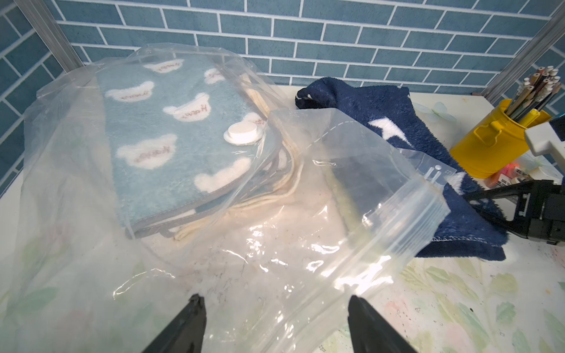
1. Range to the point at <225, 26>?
45.4 centimeters
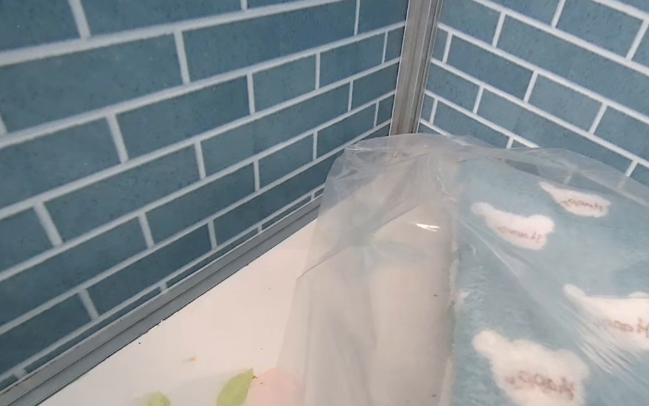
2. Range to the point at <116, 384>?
31.6 centimeters
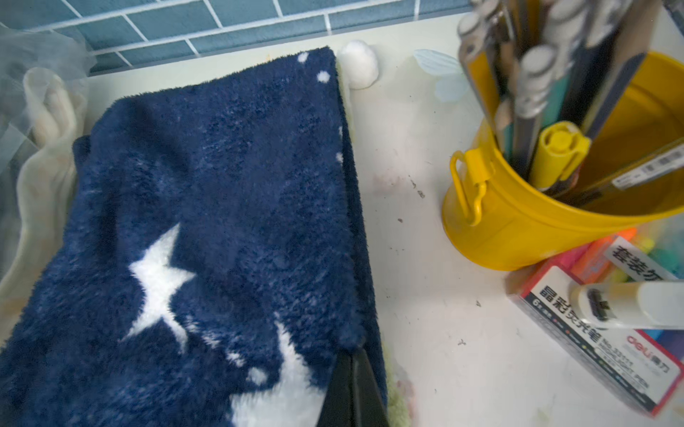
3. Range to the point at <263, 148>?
17.3 centimeters
